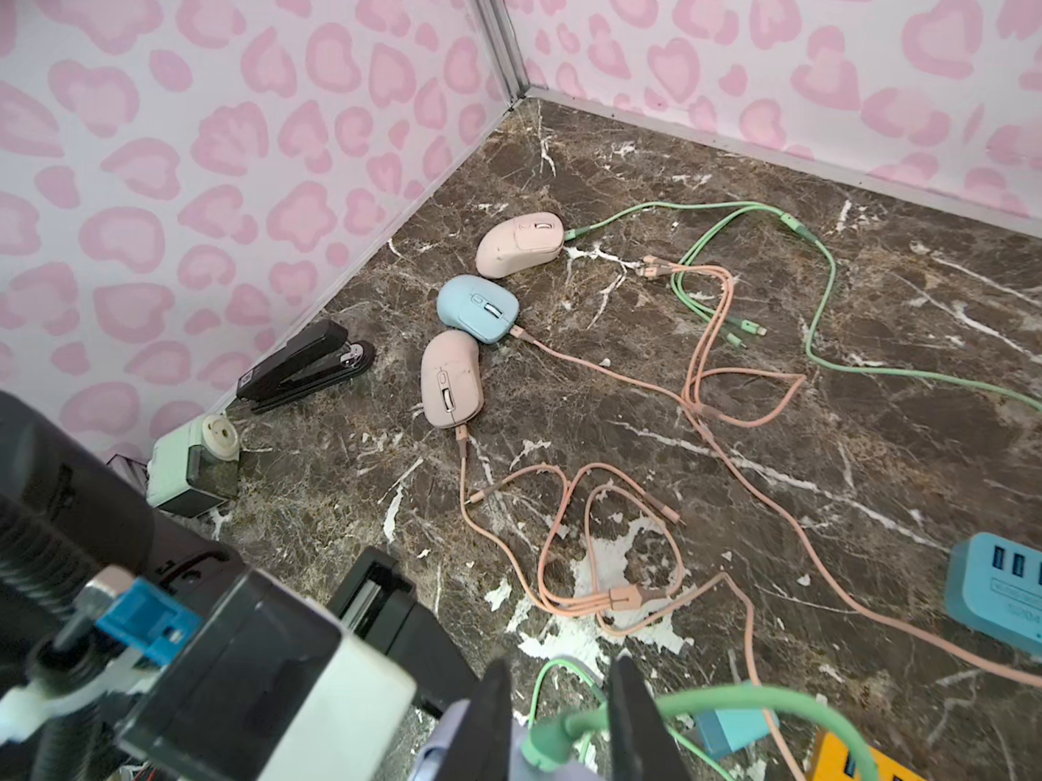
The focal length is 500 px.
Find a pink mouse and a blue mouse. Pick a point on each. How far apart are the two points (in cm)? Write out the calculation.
Pink mouse: at (519, 244), depth ≈ 55.3 cm
Blue mouse: at (476, 308), depth ≈ 52.4 cm
Gap across the image ≈ 8.1 cm
Depth gap = 55.3 − 52.4 = 2.9 cm
Total distance = √(gap across the image² + depth gap²) = √(8.1² + 2.9²) = 8.6 cm
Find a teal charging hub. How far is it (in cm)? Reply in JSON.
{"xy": [1018, 590], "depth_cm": 29.2}
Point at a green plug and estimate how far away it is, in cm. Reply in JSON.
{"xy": [539, 748], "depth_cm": 7.7}
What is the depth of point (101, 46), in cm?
45.9
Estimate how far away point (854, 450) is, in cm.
38.3
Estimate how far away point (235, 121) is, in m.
0.559
